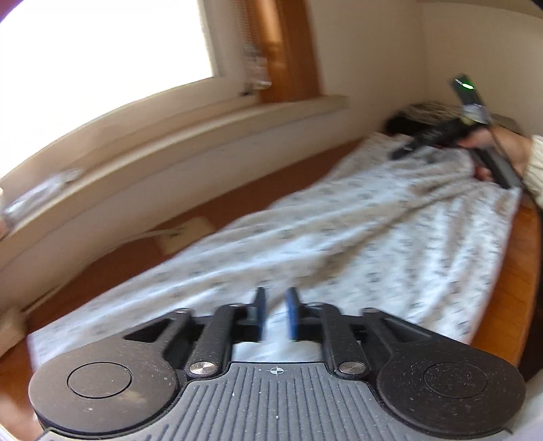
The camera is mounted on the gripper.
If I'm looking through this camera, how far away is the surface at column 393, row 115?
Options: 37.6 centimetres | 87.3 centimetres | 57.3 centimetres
57.3 centimetres
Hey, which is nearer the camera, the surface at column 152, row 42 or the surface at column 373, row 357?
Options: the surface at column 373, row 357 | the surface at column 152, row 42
the surface at column 373, row 357
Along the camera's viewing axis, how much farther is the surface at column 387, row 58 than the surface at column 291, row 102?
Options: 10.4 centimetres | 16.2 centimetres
10.4 centimetres
